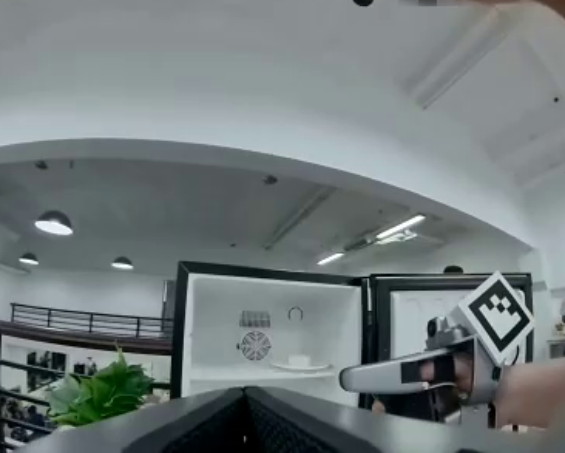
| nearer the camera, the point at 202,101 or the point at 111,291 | point at 202,101 |
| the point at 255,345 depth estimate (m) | 0.57 |
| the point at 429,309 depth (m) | 0.44 |
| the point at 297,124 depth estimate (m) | 1.75 |
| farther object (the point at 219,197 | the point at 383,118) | point at 219,197 |
